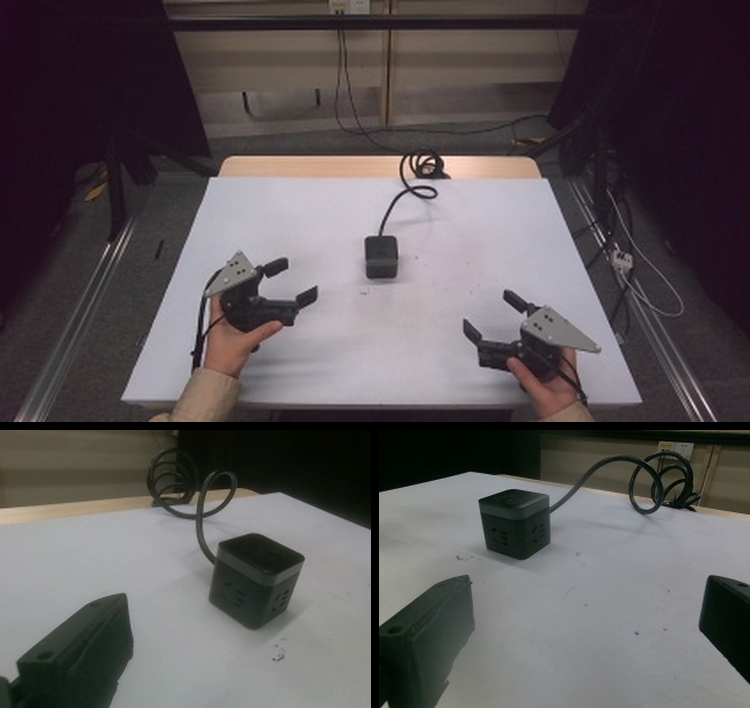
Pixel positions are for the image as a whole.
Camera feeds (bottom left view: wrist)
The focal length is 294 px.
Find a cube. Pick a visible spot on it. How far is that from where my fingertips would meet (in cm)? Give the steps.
Where the fingertips would meet: pixel (253, 607), depth ≈ 11.4 cm
Cube: pixel (254, 579), depth ≈ 22.5 cm
Forward = object depth − fingertip depth = 22.5 − 11.4 = 11.1 cm
Right of the fingertips ≈ 1.0 cm
Down from the fingertips ≈ -1.4 cm
Straight-line distance = √(forward² + right² + down²) = √(11.1² + 1.0² + (-1.4)²) = 11.2 cm
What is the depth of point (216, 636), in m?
0.233
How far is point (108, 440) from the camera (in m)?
1.410
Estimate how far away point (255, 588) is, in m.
0.228
